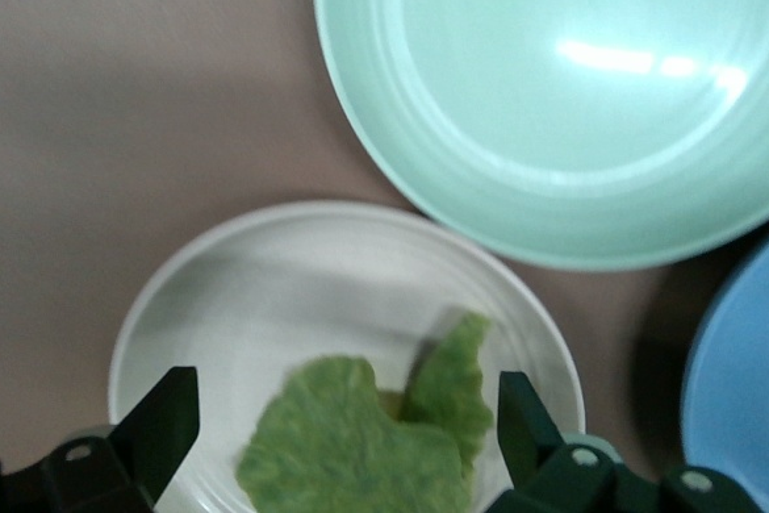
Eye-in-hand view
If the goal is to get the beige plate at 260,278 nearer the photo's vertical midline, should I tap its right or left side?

left

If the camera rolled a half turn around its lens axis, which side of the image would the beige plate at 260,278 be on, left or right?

right

